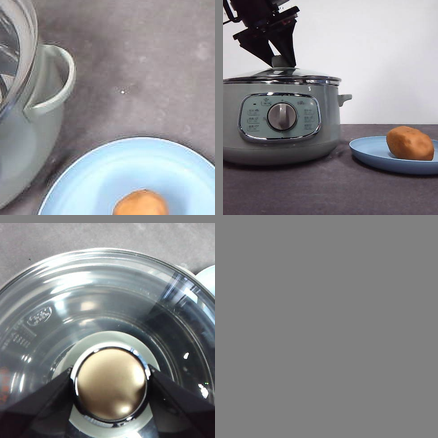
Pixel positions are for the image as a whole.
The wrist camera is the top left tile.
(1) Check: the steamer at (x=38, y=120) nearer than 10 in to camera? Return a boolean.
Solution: False
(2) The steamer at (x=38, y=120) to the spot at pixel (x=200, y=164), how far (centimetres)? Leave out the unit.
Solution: 17.0
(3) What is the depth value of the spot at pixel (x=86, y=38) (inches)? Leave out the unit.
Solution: 22.3
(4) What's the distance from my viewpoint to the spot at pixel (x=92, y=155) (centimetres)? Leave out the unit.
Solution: 45.8
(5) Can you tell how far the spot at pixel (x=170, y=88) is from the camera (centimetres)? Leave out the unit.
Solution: 51.4
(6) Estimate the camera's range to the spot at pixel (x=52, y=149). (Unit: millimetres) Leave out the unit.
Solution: 493
